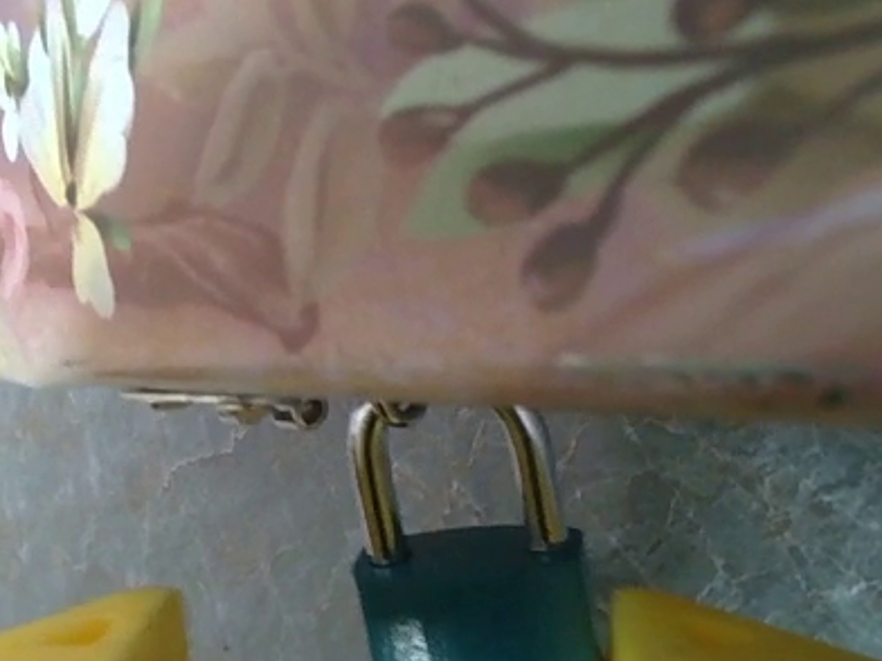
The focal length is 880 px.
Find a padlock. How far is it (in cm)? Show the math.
Location: (475, 610)
Endpoints: (364, 609), (584, 573)
Apparent span = sqrt((584 - 364)**2 + (609 - 573)**2) = 223 px
Physical span ~ 2.4 cm
Depth = focal length * physical span / apparent span = 880 * 2.4 / 223 = 9.5 cm
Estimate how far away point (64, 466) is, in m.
0.358
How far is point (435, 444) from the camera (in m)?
0.173
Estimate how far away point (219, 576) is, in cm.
25.8
